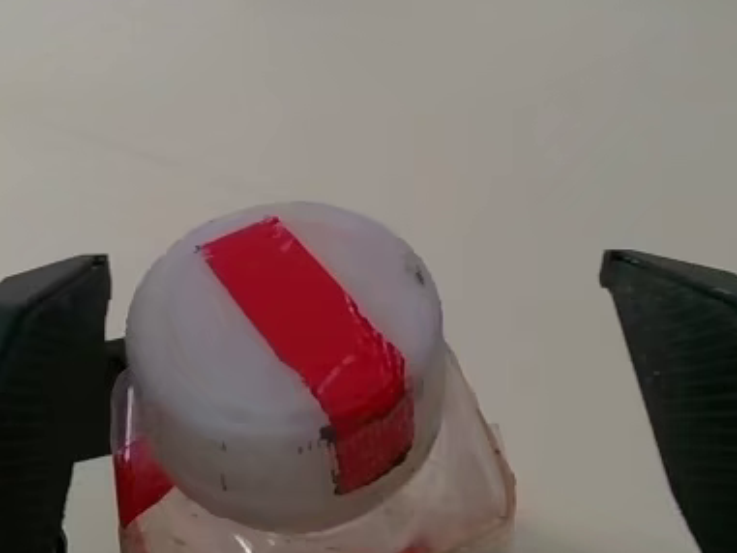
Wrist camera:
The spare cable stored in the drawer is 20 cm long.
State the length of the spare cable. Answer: 20 cm
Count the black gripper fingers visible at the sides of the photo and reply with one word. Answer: Two
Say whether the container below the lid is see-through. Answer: Yes, the container is see-through.
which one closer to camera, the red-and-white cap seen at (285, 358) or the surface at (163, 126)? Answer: the red-and-white cap seen at (285, 358)
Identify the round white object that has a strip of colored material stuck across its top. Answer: It is the cap of a clear container.
